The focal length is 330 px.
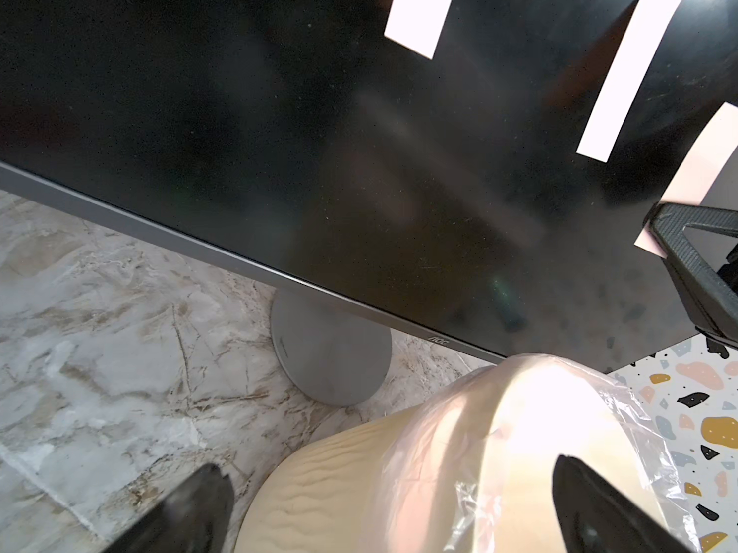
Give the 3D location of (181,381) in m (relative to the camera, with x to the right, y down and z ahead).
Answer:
(-0.187, 0.100, 0.347)

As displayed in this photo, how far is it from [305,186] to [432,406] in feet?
0.455

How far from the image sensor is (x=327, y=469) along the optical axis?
26.0 cm

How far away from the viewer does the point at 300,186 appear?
7.29 inches

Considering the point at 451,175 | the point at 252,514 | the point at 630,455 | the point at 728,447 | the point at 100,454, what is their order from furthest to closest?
the point at 728,447, the point at 252,514, the point at 100,454, the point at 630,455, the point at 451,175

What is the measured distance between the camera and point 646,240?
0.182 m

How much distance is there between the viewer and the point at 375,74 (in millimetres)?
147

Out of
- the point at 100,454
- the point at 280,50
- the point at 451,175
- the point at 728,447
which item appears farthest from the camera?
the point at 728,447

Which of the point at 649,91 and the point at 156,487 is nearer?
the point at 649,91

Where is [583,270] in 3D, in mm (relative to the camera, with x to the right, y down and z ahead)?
(176, -4, 260)

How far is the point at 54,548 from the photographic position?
258mm

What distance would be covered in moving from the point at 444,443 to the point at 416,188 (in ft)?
0.422

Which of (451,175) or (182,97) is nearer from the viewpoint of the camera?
(182,97)

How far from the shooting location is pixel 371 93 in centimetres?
15.3

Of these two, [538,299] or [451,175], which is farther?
[538,299]

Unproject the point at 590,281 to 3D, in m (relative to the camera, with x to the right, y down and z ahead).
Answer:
(0.191, 0.005, 0.273)

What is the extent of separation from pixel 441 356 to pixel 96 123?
1.796ft

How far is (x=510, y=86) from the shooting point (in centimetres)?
15.4

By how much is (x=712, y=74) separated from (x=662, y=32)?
4.4 centimetres

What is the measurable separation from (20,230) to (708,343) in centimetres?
102.2

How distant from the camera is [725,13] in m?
0.137

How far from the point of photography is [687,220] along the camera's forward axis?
168mm

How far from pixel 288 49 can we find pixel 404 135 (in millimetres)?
61
